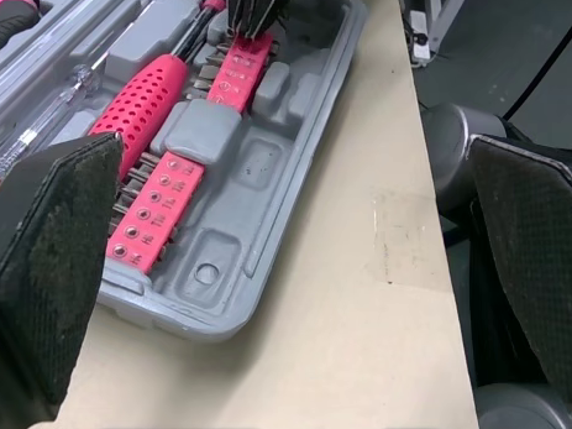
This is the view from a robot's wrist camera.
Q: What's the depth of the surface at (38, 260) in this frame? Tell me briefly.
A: It's 2.4 in away.
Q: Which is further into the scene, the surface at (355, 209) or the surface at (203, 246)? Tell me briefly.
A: That would be the surface at (355, 209).
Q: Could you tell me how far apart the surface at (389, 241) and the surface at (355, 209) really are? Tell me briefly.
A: roughly 0.8 in
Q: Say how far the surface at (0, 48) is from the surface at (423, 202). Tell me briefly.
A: Approximately 7.4 in.
